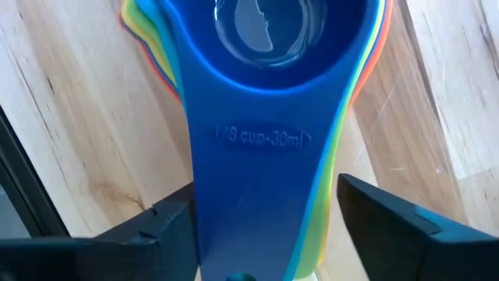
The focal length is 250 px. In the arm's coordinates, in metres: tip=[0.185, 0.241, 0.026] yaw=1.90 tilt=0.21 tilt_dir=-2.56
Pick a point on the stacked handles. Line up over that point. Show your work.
Stacked handles: at (261, 194)
Spot straight below the gripper: (278, 184)
Gap right in the image: about -0.006 m
Gap up in the image: about 0.006 m (measured in the arm's xy plane; from this camera angle, the point appears below the landing spot)
Image right, in the arm's axes = (cos(yaw), sin(yaw)) = (cos(1.90), sin(1.90)) = (-0.323, 0.946)
Image up, in the arm's axes = (-sin(yaw), cos(yaw)) = (-0.946, -0.323)
Move = gap right * image right + gap up * image up = -0.006 * (-0.323, 0.946) + 0.006 * (-0.946, -0.323) = (-0.004, -0.008) m
Goal = tip + move = (0.185, 0.241) + (-0.004, -0.008) = (0.181, 0.233) m
Distance to move = sqrt((-0.004)^2 + (-0.008)^2) = 0.009 m
Lined up to begin with (within 0.02 m)? 0.009 < 0.02, so yes
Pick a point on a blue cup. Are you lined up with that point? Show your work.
Blue cup: at (268, 47)
Spot straight below the gripper: (278, 184)
Gap right in the image: about -0.005 m
Gap up in the image: about 0.051 m
Image right, in the arm's axes = (cos(yaw), sin(yaw)) = (cos(1.90), sin(1.90)) = (-0.323, 0.946)
Image up, in the arm's axes = (-sin(yaw), cos(yaw)) = (-0.946, -0.323)
Move = gap right * image right + gap up * image up = -0.005 * (-0.323, 0.946) + 0.051 * (-0.946, -0.323) = (-0.047, -0.021) m
Goal = tip + move = (0.185, 0.241) + (-0.047, -0.021) = (0.138, 0.220) m
Distance to move = sqrt((-0.047)^2 + (-0.021)^2) = 0.051 m
Lined up (within 0.02 m)? 0.051 >= 0.02, so no
